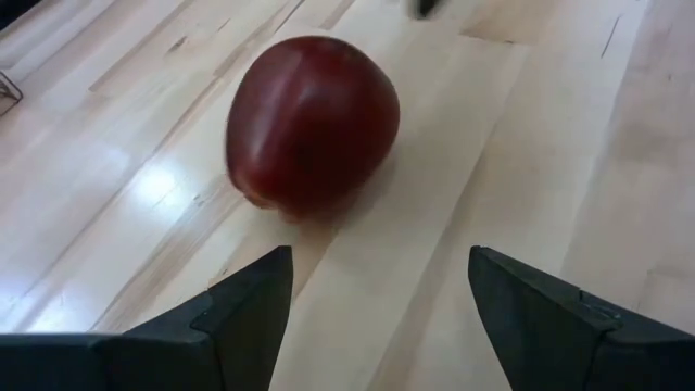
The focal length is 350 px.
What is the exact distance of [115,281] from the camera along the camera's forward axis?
18.0 cm

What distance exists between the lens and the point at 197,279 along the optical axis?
6.69 inches

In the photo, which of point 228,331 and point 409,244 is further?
point 409,244

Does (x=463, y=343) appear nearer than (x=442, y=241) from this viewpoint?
Yes

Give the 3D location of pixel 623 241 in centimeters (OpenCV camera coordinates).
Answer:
(10.5, 1.6, 13.4)

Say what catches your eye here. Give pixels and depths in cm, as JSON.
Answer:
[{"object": "apple", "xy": [313, 121], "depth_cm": 12.6}]

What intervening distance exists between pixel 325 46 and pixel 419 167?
0.238ft

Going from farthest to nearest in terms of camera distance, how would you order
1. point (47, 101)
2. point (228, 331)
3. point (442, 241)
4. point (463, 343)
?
point (47, 101)
point (442, 241)
point (463, 343)
point (228, 331)

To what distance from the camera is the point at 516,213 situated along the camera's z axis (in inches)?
5.91

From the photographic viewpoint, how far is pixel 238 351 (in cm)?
6.7

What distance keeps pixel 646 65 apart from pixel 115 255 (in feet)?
0.955

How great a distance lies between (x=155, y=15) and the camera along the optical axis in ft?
1.064

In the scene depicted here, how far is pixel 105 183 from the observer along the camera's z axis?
221 millimetres

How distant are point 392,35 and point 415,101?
0.209 feet

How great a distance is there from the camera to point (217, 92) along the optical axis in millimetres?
242

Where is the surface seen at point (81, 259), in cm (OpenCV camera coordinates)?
(-14.9, 3.3, 19.3)

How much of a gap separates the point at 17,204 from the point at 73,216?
0.054 metres

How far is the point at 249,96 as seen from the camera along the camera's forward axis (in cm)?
13.7
